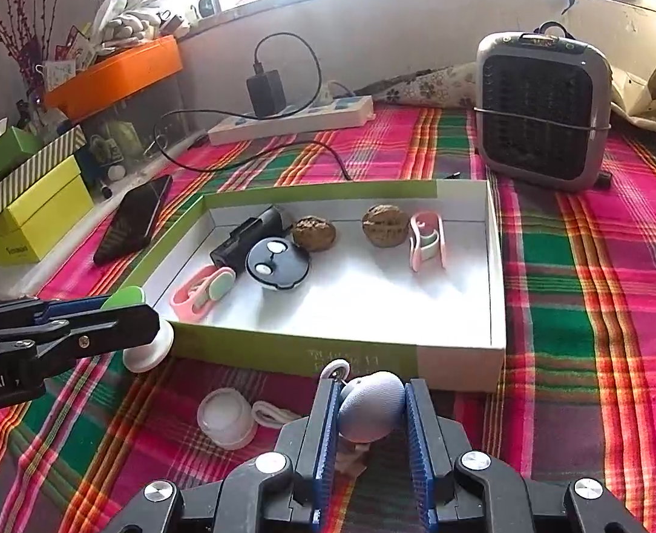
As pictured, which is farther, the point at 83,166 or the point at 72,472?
the point at 83,166

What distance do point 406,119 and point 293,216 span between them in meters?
0.270

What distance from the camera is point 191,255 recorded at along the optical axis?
30.4 centimetres

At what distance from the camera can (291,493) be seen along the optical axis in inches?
2.78

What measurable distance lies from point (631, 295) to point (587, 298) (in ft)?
0.114

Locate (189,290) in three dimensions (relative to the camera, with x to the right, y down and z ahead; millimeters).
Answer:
(-96, 15, 245)

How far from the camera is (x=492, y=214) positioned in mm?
206

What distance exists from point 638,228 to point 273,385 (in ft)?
0.955

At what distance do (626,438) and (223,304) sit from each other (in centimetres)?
25.2

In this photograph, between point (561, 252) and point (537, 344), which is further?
point (561, 252)

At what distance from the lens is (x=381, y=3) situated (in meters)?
0.463

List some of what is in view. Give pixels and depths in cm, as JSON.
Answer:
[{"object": "white round puck", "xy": [226, 416], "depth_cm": 16.1}]

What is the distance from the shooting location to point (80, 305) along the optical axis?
162mm

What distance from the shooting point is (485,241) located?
239mm

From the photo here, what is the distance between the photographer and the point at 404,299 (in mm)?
215

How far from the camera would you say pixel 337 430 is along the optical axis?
99mm

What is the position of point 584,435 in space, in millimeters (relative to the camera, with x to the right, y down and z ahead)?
(115, 75, 125)

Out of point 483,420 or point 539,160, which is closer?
point 483,420
